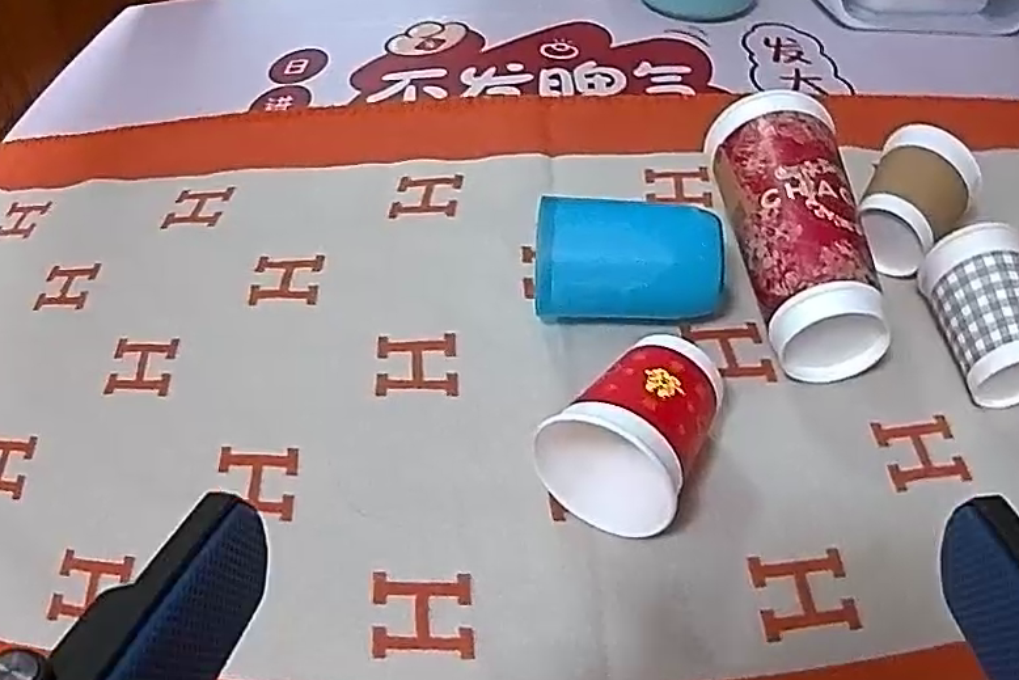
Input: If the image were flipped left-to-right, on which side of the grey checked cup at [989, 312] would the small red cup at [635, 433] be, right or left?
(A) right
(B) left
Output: (A)
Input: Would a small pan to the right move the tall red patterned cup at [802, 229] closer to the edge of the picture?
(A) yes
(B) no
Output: (B)
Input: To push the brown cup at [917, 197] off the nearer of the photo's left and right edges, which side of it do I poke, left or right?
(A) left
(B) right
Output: (A)
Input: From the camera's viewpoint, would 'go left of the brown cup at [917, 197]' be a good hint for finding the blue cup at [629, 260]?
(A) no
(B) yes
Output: (B)
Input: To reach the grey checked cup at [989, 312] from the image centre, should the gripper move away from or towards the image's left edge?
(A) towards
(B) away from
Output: (B)
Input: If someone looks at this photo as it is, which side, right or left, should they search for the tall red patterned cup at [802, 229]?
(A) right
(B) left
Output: (A)
